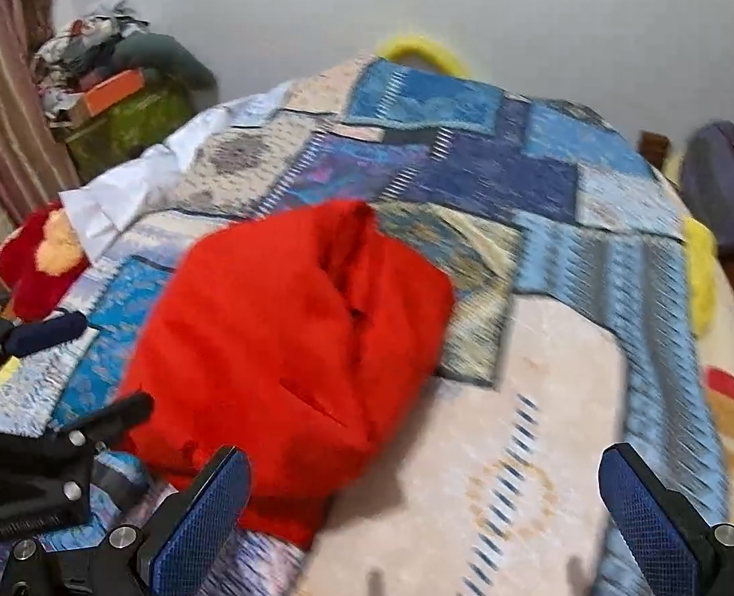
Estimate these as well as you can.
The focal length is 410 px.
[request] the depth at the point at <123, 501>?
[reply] 0.298 meters
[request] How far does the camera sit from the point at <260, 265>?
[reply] 0.305 meters
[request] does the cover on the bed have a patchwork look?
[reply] yes, it's made up of lots of different patterned patches.
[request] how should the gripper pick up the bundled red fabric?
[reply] pinch a raised fold firmly and lift slowly so it doesn't come undone or drag the cover underneath.
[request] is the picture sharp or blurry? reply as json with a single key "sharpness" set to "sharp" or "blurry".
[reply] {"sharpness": "blurry"}
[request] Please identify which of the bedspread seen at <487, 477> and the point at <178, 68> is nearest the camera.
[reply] the bedspread seen at <487, 477>
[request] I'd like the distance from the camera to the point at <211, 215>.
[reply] 0.570 meters
